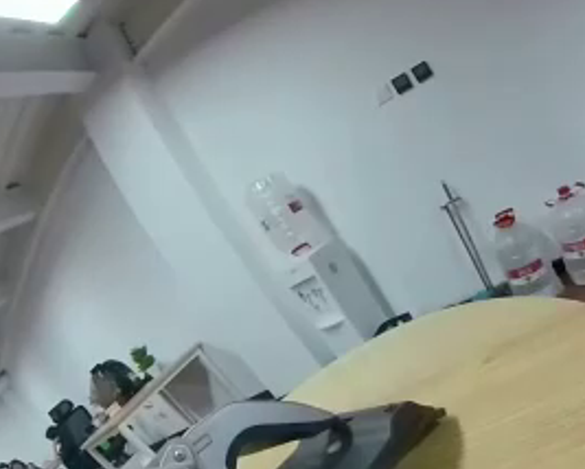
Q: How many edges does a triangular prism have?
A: A triangular prism has nine edges.
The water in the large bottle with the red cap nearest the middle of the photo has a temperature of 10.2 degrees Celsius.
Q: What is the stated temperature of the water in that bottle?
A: 10.2 degrees Celsius
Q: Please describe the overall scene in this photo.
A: The photo shows a tilted view of an indoor room with white walls and a sloping ceiling. A light wooden table and part of a gripper are in the foreground, while a water dispenser stands against the wall behind them. Large water bottles are on the right, and a shelf and some greenery are at the lower left.
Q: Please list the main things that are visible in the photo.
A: The photo shows a water dispenser, large water bottles, a light wooden table, a white shelf, a green plant, wall switches or sockets, and part of a gripper.
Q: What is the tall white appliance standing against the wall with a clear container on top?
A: It is a water dispenser.
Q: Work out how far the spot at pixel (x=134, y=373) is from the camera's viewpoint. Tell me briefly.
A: Somewhere near 2.982 meters.
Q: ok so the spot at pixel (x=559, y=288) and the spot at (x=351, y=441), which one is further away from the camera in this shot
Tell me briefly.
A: I think the spot at pixel (x=559, y=288).
